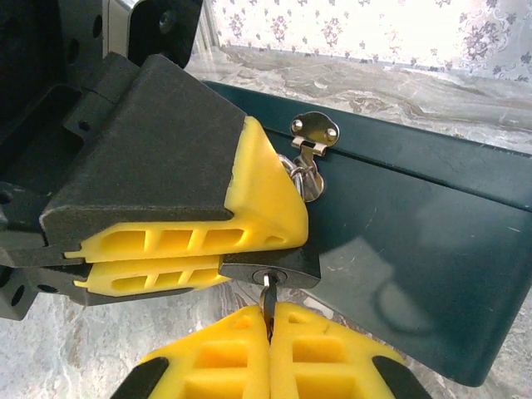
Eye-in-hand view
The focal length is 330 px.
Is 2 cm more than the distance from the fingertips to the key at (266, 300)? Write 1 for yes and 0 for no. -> 1
